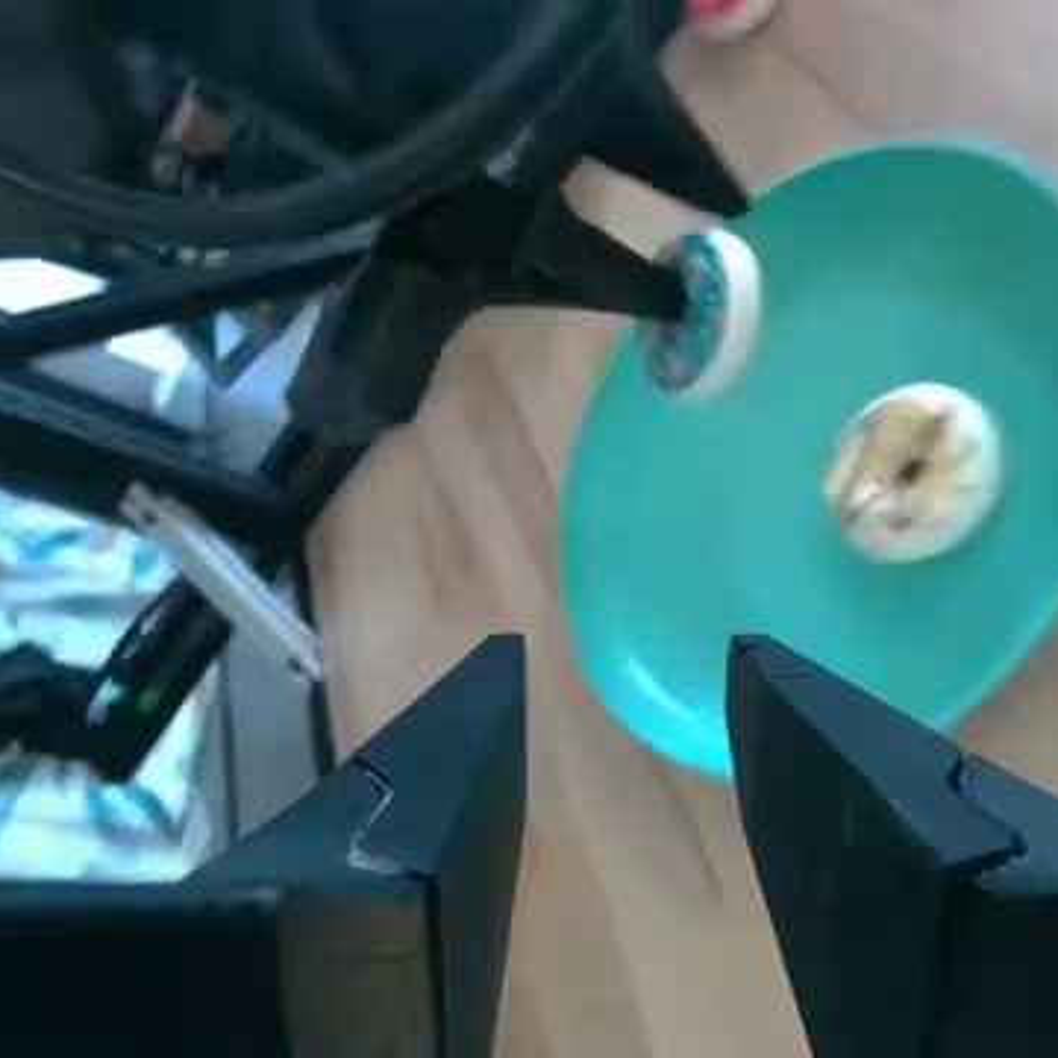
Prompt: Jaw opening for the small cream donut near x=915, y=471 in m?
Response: roughly 0.047 meters

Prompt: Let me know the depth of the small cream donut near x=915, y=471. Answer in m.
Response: Its depth is about 0.251 meters.

